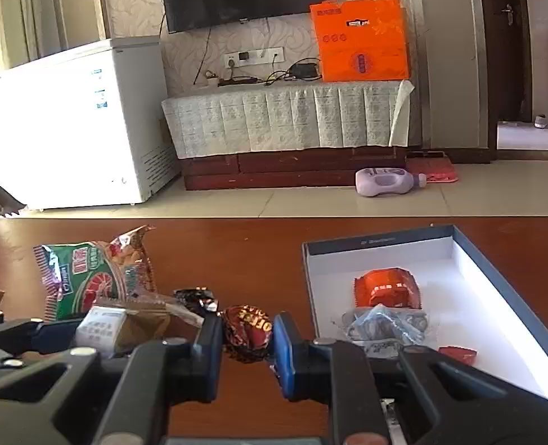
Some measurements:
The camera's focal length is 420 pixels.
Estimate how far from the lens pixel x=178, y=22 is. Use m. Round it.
2.15 m

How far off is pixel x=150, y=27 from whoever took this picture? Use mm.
2267 mm

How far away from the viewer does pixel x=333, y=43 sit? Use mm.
1715 mm

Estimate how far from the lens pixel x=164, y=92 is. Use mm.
2227 mm

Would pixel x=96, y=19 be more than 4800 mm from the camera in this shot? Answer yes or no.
no

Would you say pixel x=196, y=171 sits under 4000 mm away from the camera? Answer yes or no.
yes

